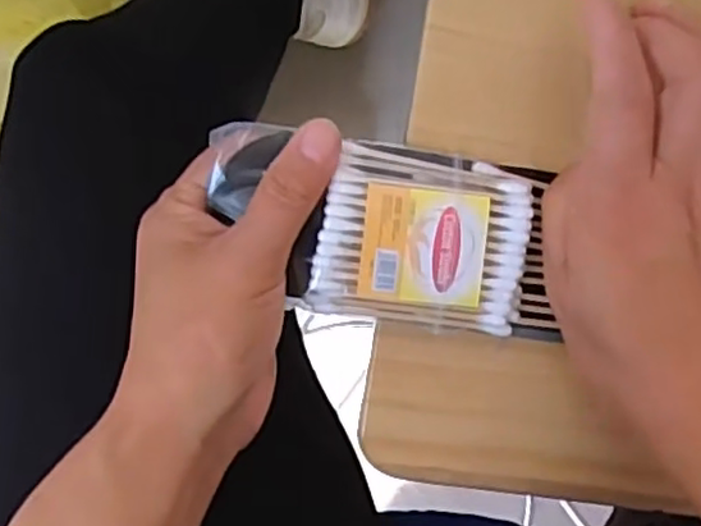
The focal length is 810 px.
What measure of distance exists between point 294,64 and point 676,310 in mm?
559

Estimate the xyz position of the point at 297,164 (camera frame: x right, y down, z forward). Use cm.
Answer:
(-1.8, -3.3, 27.1)

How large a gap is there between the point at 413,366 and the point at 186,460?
87 mm

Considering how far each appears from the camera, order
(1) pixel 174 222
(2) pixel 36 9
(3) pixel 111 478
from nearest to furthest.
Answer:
1. (3) pixel 111 478
2. (1) pixel 174 222
3. (2) pixel 36 9

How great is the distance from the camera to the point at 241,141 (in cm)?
28.4

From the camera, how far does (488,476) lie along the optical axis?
30.6 centimetres

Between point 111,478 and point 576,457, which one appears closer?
point 111,478

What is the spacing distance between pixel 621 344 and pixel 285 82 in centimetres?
54.8

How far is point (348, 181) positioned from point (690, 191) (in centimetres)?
11.2

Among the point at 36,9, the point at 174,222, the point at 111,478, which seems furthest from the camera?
the point at 36,9

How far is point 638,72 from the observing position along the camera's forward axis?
0.254 metres

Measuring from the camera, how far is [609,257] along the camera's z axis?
0.257m

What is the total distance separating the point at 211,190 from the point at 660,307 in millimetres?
155

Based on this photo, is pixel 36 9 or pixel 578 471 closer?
pixel 578 471

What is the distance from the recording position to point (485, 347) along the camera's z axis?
0.299 metres

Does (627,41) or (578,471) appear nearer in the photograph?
(627,41)

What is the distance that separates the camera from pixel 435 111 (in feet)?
0.950

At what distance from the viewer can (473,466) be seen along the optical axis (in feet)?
1.003

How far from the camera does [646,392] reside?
258 millimetres

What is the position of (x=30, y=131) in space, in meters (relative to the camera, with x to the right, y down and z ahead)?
(-0.154, -0.064, 0.392)

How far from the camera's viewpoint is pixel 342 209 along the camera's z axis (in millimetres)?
278

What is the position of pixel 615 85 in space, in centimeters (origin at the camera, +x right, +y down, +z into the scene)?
(8.5, -5.7, 25.4)

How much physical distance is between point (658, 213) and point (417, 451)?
0.122 metres
